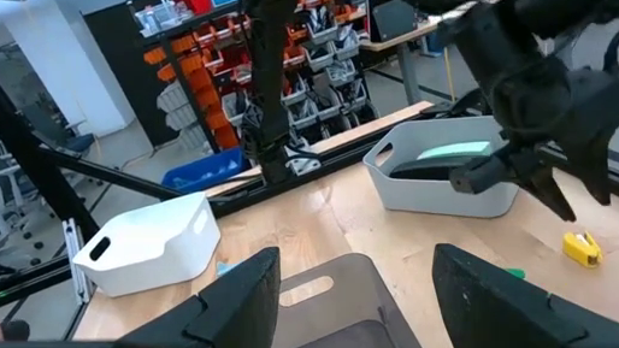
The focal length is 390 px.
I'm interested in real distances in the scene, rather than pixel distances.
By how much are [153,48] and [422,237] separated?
2.626m

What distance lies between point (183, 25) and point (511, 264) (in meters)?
2.559

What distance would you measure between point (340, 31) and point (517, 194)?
6.489 ft

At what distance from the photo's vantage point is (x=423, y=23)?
227.6 centimetres

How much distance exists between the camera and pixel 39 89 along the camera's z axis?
4300 mm

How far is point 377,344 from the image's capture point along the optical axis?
371 millimetres

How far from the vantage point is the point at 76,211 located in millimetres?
692

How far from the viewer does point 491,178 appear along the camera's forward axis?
1.114ft

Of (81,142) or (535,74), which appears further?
(81,142)

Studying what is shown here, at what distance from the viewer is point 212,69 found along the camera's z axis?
8.543 ft

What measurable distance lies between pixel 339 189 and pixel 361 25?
6.308ft

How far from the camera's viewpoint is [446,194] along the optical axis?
0.499 m

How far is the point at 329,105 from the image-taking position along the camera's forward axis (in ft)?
8.129

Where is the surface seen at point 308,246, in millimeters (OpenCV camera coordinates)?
(-1, 106, 566)

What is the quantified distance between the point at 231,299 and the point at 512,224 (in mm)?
469

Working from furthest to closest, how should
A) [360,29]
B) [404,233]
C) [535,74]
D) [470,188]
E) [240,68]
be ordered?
[240,68]
[360,29]
[404,233]
[470,188]
[535,74]

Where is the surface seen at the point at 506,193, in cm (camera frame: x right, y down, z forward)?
(23.9, 2.4, 46.4)

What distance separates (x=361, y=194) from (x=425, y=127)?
5.84 inches

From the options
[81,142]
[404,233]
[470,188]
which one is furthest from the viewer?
[81,142]

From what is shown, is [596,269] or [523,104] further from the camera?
[596,269]

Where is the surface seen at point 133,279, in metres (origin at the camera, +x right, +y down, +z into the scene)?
(-0.263, 0.159, 0.577)

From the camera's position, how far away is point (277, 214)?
688 millimetres

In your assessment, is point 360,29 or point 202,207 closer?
point 202,207
